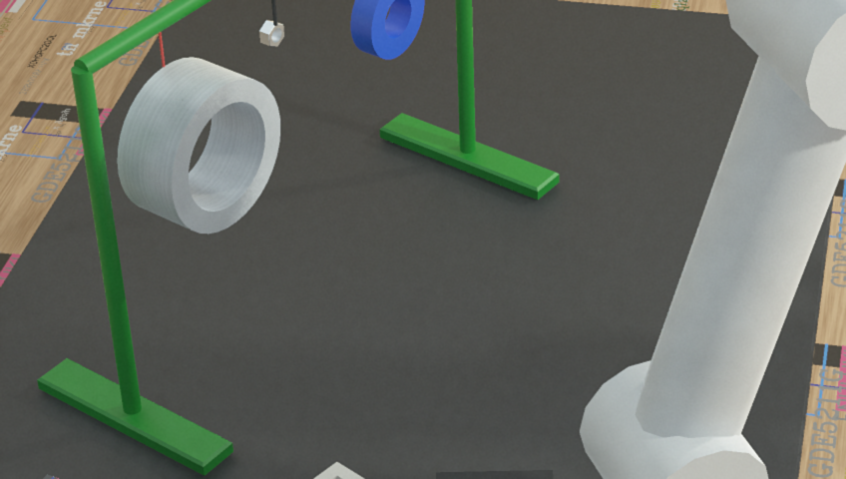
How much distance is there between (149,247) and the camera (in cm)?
167.6

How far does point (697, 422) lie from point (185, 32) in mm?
847

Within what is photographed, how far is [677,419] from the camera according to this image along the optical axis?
1.245 metres

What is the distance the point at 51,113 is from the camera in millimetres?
3171

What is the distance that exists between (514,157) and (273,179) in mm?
196

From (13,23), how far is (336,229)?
1.827 meters

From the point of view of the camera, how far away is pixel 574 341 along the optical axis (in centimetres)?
156.4

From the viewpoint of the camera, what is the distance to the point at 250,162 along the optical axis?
144.7cm

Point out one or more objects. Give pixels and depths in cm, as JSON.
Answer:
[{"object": "nut", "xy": [271, 33], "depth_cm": 148.4}]

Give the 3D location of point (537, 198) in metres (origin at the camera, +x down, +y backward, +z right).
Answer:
(-0.033, -1.706, 0.091)

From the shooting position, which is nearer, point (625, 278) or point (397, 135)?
point (625, 278)

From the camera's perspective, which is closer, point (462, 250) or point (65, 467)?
point (65, 467)

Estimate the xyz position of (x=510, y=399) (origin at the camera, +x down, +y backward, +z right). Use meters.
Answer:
(0.113, -1.514, 0.062)

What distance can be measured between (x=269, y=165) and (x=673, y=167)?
0.421 meters

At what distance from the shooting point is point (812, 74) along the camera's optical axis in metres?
1.104

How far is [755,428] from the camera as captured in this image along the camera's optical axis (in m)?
1.480

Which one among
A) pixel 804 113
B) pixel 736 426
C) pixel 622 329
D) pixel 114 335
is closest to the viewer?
pixel 804 113

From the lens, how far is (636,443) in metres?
1.262
